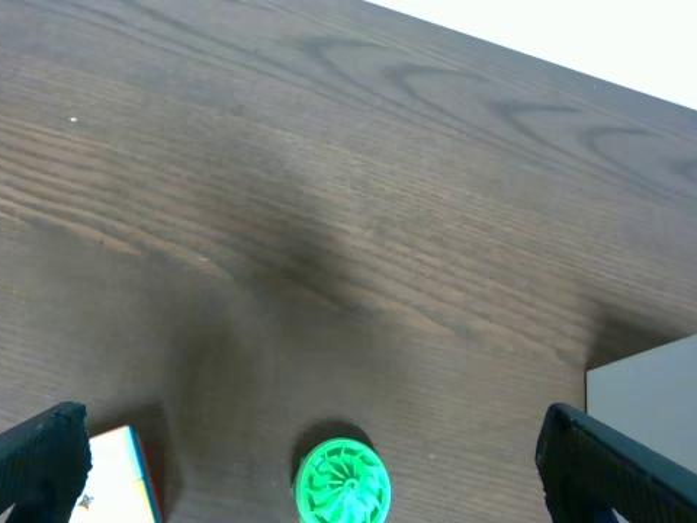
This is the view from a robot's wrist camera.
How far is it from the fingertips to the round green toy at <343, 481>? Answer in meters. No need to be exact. 0.18 m
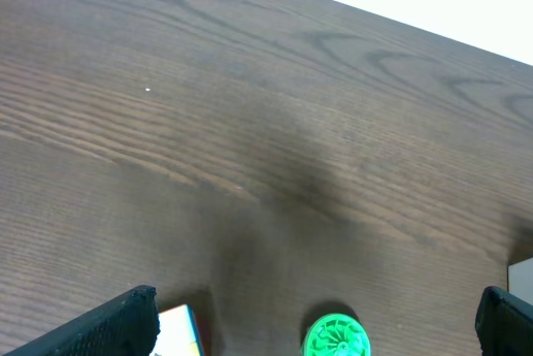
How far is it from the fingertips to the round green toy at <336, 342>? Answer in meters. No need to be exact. 0.18 m
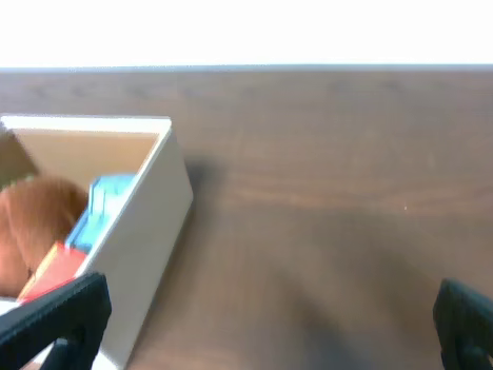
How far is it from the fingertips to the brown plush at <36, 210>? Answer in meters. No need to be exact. 0.25 m
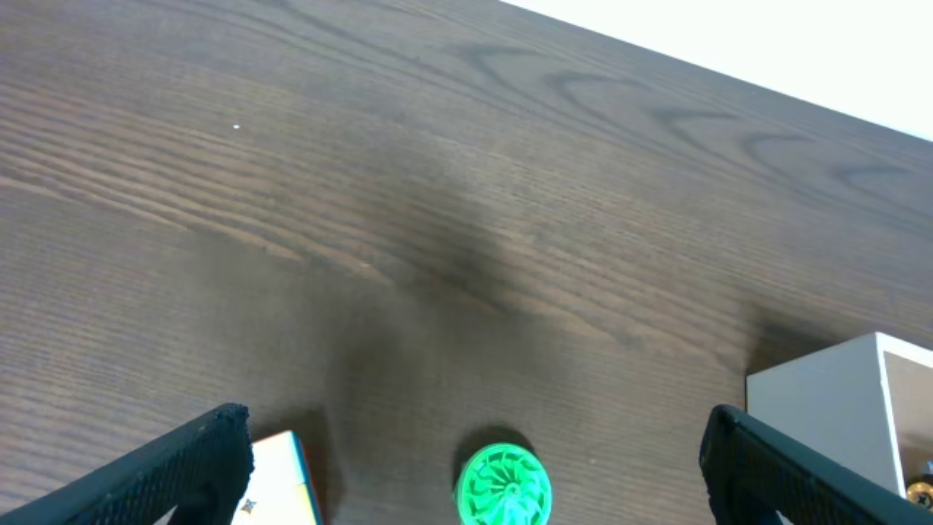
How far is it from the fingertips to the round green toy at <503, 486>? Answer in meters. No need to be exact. 0.18 m
